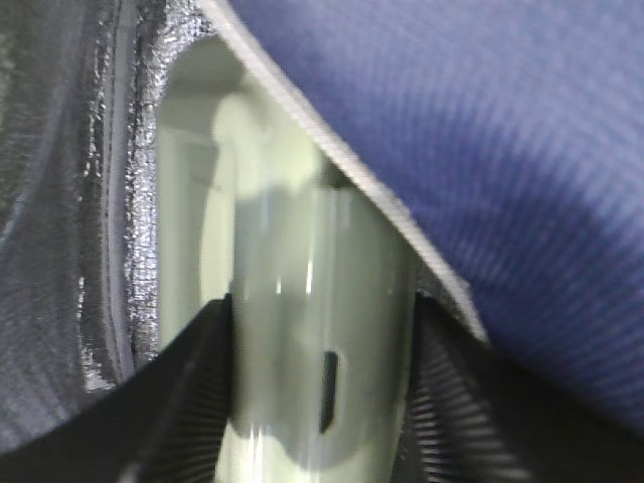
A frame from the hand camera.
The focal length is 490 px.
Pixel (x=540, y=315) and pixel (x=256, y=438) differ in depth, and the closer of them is pixel (x=540, y=315).
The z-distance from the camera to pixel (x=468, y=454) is 0.075 m.
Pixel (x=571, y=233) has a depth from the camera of 0.069 m.
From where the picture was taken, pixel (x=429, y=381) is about 0.097 m away.
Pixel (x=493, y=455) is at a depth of 0.064 m.
